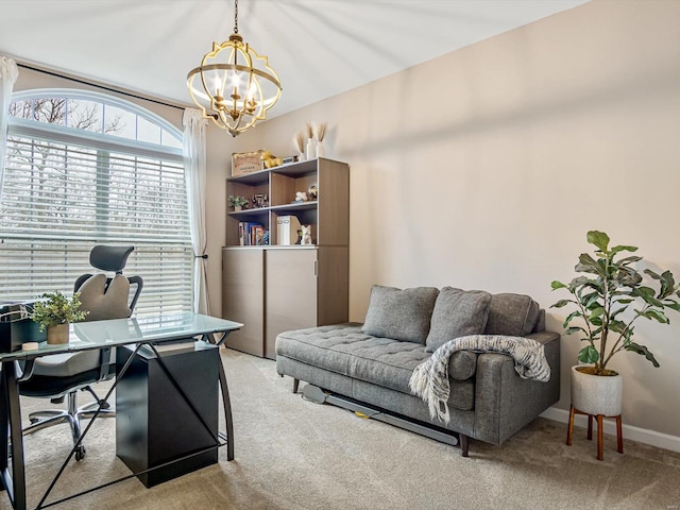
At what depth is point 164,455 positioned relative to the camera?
80.4 inches

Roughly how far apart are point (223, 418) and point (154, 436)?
2.83 ft

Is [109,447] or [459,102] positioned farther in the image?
[459,102]

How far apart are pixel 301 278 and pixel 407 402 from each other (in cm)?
183

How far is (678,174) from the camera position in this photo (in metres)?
2.42

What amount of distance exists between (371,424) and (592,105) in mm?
2556

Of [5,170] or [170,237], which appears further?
[170,237]

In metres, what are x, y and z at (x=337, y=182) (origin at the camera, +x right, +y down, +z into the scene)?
(-0.03, -0.72, 4.12)

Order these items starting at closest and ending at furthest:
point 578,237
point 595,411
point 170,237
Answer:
1. point 595,411
2. point 578,237
3. point 170,237

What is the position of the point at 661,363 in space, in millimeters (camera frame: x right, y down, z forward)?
(1925, 652, 2494)

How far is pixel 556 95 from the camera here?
2.90 m

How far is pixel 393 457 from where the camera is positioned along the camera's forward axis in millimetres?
2299

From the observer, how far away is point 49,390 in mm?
2182

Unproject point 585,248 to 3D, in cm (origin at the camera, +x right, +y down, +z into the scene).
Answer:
(163, -5, 275)

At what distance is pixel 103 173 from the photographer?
4105 mm

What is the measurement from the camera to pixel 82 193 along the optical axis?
3967 millimetres

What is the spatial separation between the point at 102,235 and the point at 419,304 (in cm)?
312

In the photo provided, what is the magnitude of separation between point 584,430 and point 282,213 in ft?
10.9

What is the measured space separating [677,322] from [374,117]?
2863 millimetres

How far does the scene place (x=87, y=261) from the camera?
3.98 meters

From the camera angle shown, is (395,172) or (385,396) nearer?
(385,396)

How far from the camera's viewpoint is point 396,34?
3.19m

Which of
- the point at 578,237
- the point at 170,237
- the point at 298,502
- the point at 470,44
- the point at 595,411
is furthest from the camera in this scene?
the point at 170,237
